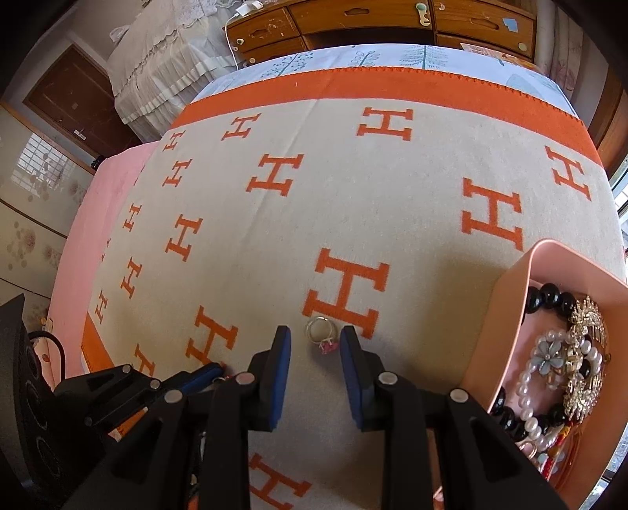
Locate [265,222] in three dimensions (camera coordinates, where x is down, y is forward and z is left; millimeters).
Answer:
(-36, 179, 37)

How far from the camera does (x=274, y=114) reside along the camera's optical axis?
8.93 inches

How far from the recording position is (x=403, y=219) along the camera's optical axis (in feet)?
0.467

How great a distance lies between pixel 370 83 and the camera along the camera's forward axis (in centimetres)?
19.6

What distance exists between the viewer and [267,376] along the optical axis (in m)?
0.082

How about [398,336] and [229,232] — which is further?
[229,232]

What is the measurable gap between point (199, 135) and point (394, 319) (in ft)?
1.126

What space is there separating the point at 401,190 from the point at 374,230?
36 mm

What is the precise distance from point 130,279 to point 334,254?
10.16 inches

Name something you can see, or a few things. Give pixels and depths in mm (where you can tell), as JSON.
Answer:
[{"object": "pink box", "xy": [506, 314], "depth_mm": 80}, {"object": "pink-stone ring", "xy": [321, 333]}]

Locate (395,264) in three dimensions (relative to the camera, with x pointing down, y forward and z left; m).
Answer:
(-0.003, 0.136, -0.047)

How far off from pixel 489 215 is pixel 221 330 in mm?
202

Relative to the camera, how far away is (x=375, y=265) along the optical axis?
0.140m

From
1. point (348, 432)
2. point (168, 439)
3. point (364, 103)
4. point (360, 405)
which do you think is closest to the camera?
point (168, 439)

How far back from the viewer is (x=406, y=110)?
168mm

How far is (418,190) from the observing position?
14.4 cm

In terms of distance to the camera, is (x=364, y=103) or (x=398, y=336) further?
(x=364, y=103)

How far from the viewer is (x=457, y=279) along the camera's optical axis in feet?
0.395
